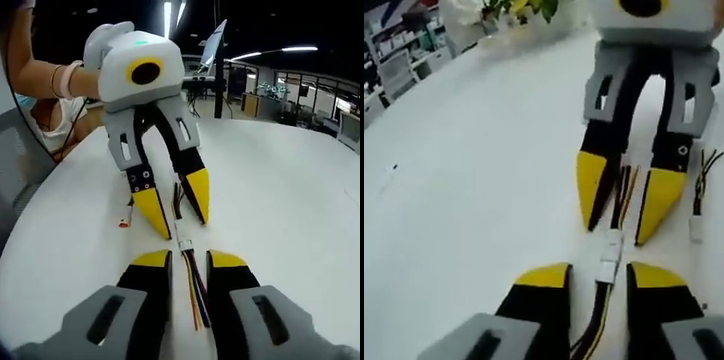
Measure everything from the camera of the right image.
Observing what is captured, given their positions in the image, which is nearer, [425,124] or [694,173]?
[694,173]

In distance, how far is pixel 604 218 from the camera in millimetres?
152

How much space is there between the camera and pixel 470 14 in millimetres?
1048

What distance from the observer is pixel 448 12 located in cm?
105.8

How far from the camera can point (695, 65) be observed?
0.346ft

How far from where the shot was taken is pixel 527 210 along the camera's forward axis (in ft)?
0.587

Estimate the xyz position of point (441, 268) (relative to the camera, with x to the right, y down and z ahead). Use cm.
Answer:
(-8.9, 7.2, 16.5)

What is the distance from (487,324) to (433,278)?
12.9 centimetres

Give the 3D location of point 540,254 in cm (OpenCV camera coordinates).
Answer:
(-0.4, 5.0, 14.9)

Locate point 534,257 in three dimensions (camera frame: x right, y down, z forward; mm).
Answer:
(-9, 52, 150)

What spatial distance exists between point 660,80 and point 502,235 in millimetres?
275

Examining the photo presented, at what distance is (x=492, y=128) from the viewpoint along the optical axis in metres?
0.292

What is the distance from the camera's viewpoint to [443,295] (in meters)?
0.147

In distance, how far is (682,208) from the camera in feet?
0.441

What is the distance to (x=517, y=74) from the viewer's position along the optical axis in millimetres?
431

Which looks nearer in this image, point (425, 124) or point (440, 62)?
point (425, 124)

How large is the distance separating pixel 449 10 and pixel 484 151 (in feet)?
4.540

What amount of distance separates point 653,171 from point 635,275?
0.061 metres

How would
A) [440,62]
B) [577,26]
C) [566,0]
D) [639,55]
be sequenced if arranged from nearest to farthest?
[639,55]
[566,0]
[577,26]
[440,62]

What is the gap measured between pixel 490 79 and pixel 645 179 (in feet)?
1.405

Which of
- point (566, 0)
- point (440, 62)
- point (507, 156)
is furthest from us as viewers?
point (440, 62)

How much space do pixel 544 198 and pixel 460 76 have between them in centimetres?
59.1
